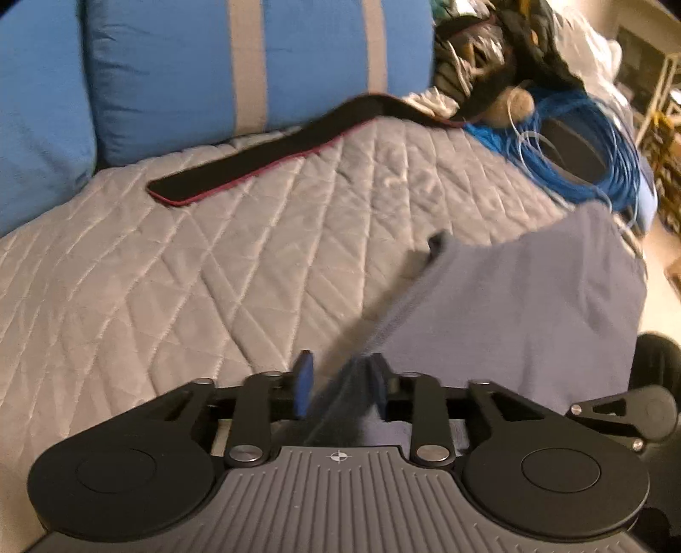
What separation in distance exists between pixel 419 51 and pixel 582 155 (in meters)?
0.390

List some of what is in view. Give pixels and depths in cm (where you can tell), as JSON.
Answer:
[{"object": "quilted bed", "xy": [170, 277], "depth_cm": 21.9}, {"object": "black strap", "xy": [264, 158], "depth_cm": 33.6}, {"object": "grey-blue garment", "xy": [532, 306], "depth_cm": 22.3}, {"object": "blue cable coil", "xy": [596, 162]}]

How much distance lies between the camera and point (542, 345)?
0.673 ft

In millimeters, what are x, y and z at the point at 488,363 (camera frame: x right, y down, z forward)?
(100, 51, 188)

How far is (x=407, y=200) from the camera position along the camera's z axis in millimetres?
331

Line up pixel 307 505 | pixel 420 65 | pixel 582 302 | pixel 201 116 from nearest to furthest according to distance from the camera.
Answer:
pixel 307 505 → pixel 582 302 → pixel 201 116 → pixel 420 65

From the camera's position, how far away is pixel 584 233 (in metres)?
0.272

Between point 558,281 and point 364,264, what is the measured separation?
0.184 meters

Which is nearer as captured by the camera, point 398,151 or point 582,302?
point 582,302

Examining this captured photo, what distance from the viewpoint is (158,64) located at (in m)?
0.245

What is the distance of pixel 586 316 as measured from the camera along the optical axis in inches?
9.14

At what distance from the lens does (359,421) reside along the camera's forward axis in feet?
0.456

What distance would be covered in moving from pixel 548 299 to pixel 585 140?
1.652 feet

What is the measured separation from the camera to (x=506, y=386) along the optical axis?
18.1 centimetres

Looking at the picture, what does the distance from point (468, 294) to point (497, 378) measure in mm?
65

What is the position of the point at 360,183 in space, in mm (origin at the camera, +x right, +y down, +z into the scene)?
(27, -117, 345)

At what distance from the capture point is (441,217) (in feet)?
1.044

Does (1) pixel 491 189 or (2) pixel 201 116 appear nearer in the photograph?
(2) pixel 201 116
